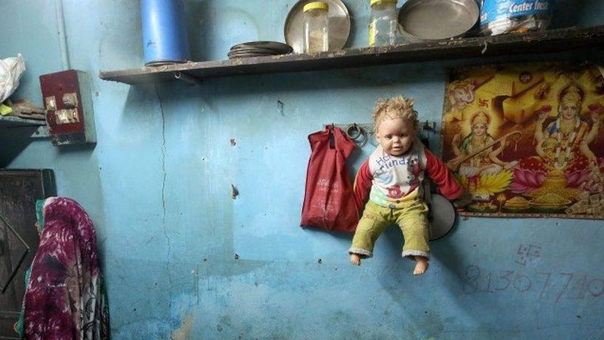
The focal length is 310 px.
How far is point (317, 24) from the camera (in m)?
1.352
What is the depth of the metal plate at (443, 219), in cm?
142.5
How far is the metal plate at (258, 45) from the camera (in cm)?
132.5
